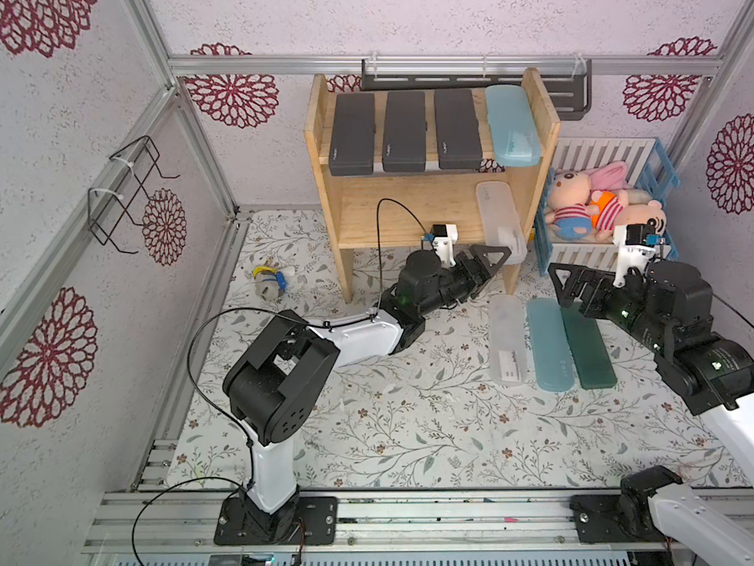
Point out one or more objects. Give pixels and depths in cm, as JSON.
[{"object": "grey plush toy keychain", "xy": [271, 283], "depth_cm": 101.8}, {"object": "plush doll blue pants", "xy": [570, 217], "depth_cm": 106.7}]
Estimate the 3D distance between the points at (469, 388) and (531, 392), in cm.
12.6
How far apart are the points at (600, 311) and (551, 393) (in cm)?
33.5
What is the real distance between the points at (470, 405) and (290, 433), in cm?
46.0
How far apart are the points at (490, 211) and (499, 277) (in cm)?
22.7
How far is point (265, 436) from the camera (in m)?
0.49
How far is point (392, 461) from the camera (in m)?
0.82
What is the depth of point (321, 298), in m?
1.05
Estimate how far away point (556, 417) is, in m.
0.87
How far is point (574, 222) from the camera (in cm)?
105.6
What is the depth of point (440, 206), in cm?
94.6
